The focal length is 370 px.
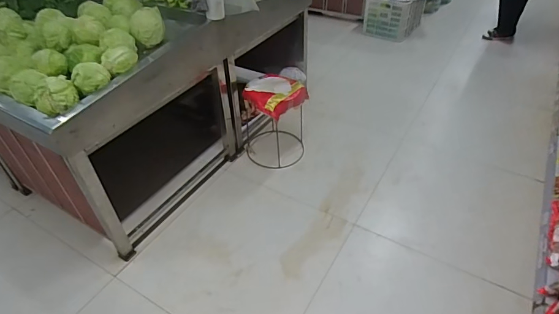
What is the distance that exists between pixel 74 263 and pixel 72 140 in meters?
0.672

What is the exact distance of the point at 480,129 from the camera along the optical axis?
219.8 centimetres

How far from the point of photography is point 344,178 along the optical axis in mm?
1952

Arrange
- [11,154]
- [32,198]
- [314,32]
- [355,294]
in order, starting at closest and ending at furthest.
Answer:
[355,294] < [11,154] < [32,198] < [314,32]

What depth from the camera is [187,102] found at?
7.776ft

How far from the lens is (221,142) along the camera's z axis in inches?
79.74

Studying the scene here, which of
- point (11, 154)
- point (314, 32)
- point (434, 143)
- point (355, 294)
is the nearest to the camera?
point (355, 294)

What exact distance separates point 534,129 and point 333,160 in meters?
1.123

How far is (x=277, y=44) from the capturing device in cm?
228.9

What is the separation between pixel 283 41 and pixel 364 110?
26.92 inches

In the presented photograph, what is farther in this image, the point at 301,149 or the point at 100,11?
the point at 301,149

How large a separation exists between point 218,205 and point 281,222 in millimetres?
347

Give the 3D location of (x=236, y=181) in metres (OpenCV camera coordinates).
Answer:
(-0.228, 0.130, 1.972)

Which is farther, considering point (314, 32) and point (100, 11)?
point (314, 32)

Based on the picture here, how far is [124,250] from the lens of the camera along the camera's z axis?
1.578m

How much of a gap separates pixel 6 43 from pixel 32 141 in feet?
1.312

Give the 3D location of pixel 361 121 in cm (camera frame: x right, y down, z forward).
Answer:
(52.2, -22.3, 233.4)

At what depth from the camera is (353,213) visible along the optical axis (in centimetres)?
179.5

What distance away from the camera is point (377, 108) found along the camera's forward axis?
2.453 metres

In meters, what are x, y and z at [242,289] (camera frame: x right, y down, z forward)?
(-0.152, 0.545, 1.513)

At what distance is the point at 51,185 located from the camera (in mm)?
1537

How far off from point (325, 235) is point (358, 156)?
0.614 metres

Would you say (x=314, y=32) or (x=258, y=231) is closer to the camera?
(x=258, y=231)
